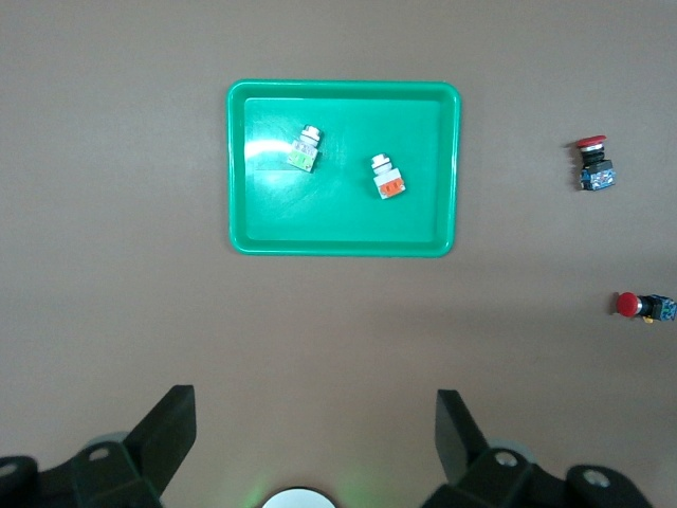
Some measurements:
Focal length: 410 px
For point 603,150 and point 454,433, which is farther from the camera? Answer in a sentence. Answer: Of the two, point 603,150 and point 454,433, the farther is point 603,150.
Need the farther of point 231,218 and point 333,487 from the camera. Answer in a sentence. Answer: As for point 231,218 and point 333,487, the farther away is point 333,487.
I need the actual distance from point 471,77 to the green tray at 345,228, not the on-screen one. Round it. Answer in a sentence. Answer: The distance from point 471,77 to the green tray at 345,228 is 29 cm.
